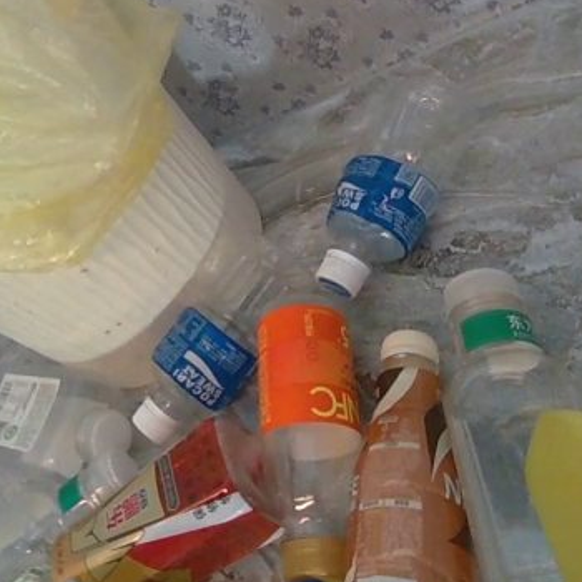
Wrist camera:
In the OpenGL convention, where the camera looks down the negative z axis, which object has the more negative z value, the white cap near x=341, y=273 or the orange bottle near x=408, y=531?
The white cap
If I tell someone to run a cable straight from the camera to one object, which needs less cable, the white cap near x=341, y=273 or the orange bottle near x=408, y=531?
The orange bottle
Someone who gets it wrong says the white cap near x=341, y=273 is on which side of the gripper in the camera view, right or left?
Left
